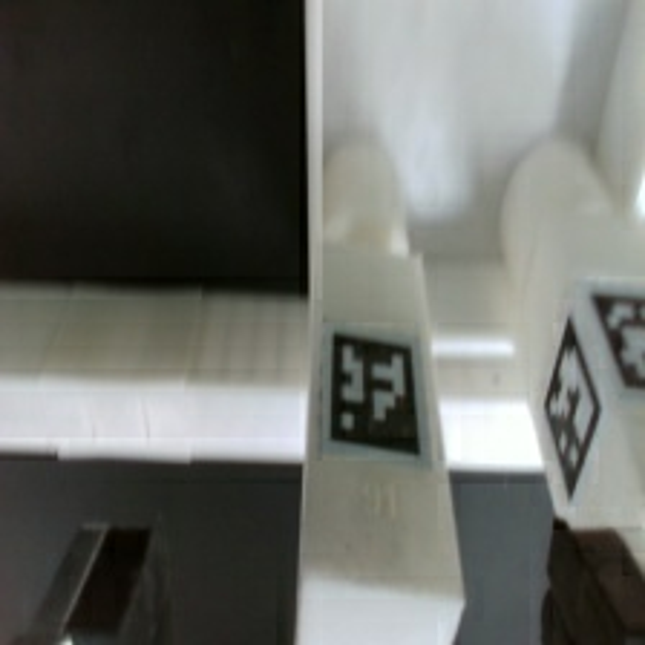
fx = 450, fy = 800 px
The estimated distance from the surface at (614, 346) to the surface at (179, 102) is 14 cm.
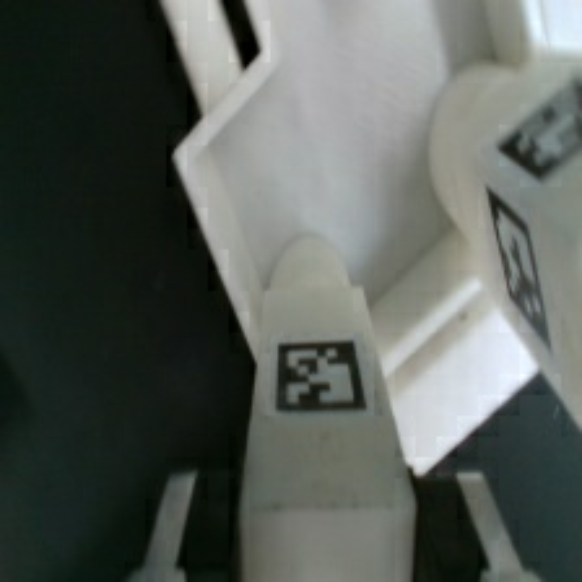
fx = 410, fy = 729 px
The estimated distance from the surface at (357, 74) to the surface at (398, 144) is 2 cm.
